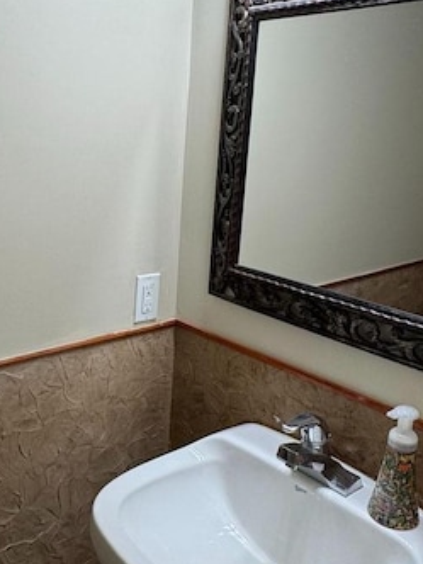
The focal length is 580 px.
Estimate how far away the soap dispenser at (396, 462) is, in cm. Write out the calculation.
Opposite edges: (397, 405), (396, 531)
Real size ≈ 21.0 cm
Size in the image = √((397 − 396)² + (531 − 405)²) = 126 px
Distance = focal length × real size / size in the image = 580 × 21.0 / 126 = 96.7 cm
